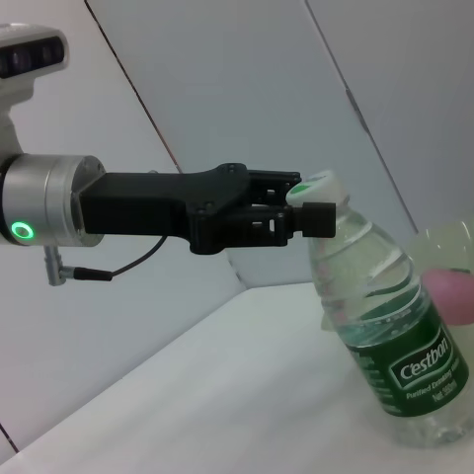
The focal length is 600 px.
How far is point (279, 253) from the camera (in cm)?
86.3
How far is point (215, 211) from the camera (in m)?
0.323
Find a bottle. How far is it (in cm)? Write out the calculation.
Position in the image: (379, 308)
Edges: (310, 178), (451, 441)
Apparent size = √((451 - 310)² + (441 - 178)²) = 298 px
Physical size ≈ 18.5 cm
Distance = focal length × physical size / apparent size = 600 × 18.5 / 298 = 37.2 cm
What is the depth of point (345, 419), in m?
0.457
